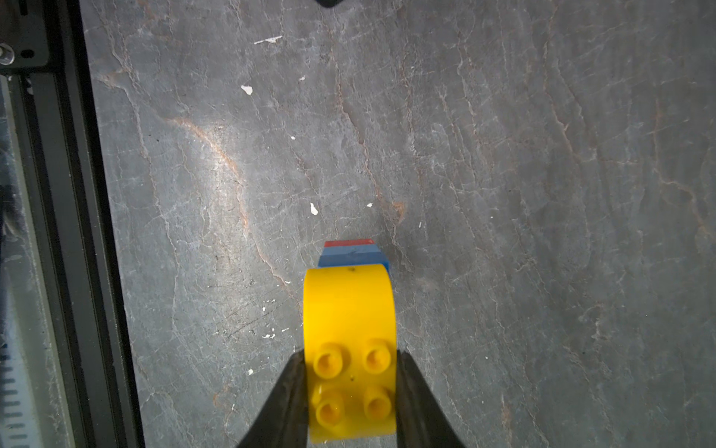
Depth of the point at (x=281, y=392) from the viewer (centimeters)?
7.2cm.
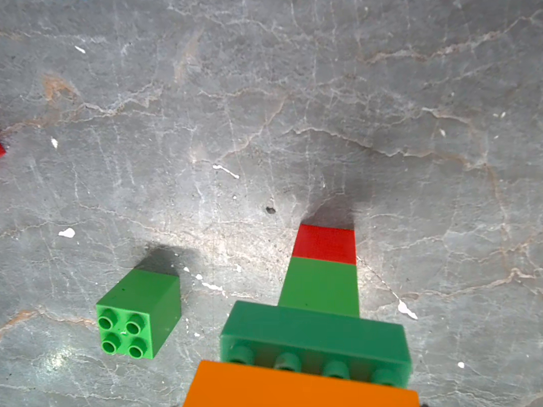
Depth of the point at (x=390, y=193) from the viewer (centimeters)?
18.0cm.
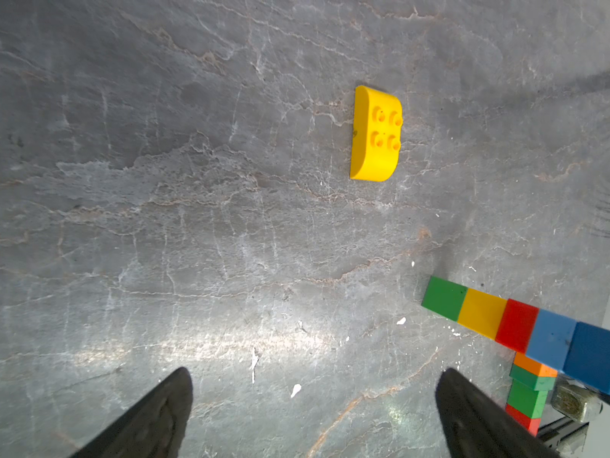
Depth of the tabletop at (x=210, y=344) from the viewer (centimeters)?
16.8cm.
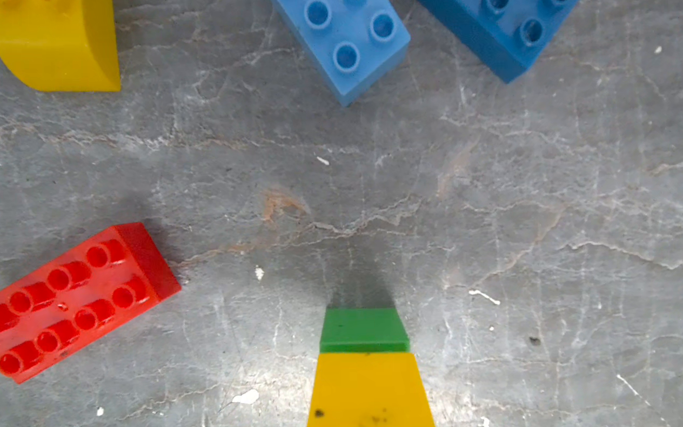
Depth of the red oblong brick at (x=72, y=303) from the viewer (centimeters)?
14.3cm.
